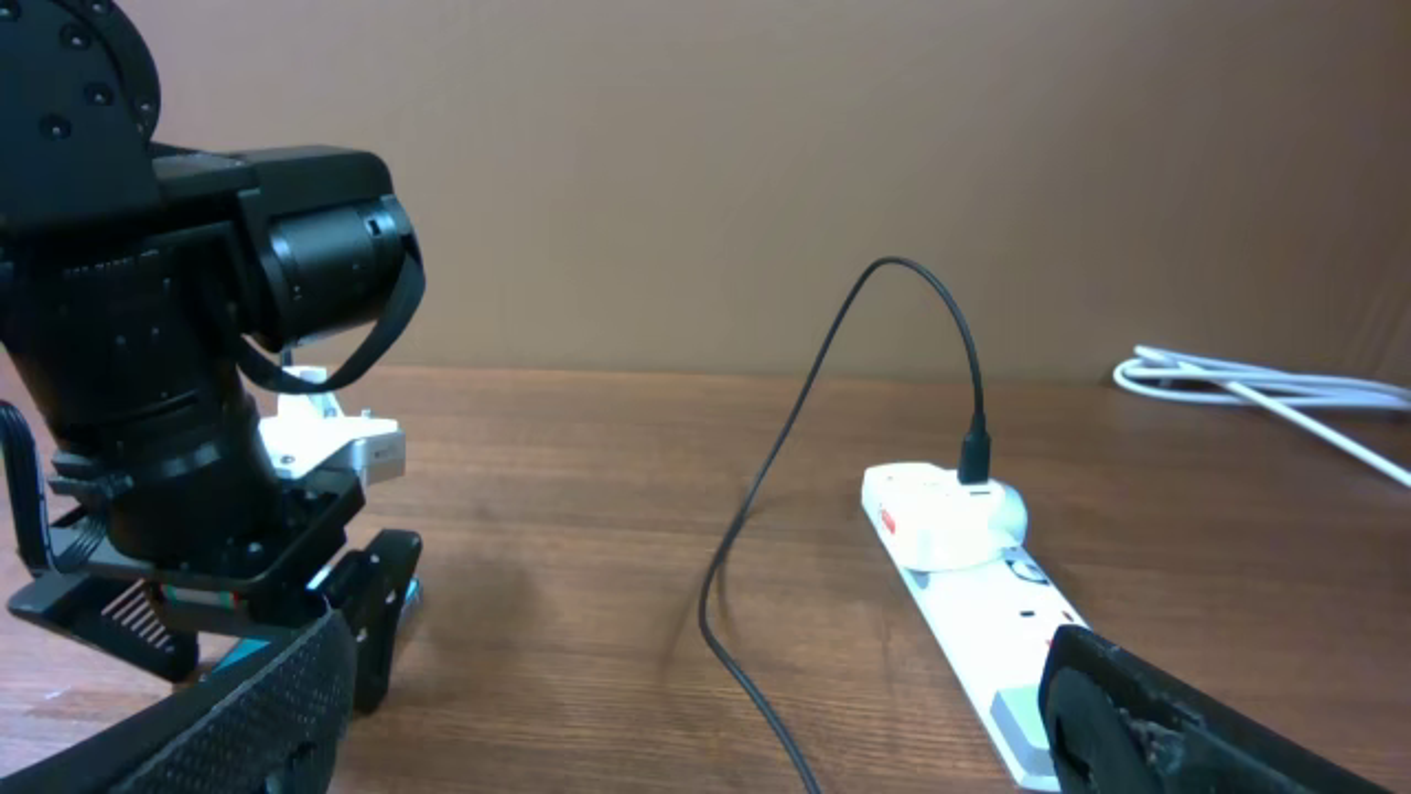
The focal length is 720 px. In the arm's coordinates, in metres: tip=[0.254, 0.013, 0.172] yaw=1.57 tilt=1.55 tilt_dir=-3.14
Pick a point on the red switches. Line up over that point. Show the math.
Red switches: pixel (887, 521)
Where the gripper would land: below the image
Error right in the image ≈ 0.099 m
Error up in the image ≈ 0.250 m
Image right, in the arm's axes = (cos(yaw), sin(yaw)) = (cos(1.57), sin(1.57)) = (0.001, 1.000)
Image up, in the arm's axes = (-sin(yaw), cos(yaw)) = (-1.000, 0.001)
Move = error right × image right + error up × image up = 0.099 × (0.001, 1.000) + 0.250 × (-1.000, 0.001) = (-0.250, 0.099) m
Target = tip + move = (0.254, 0.013) + (-0.250, 0.099) = (0.004, 0.112) m
Length of the move = √((-0.250)² + 0.099²) = 0.269 m
Lined up already (within 0.02 m)? 0.269 ≥ 0.02, so no
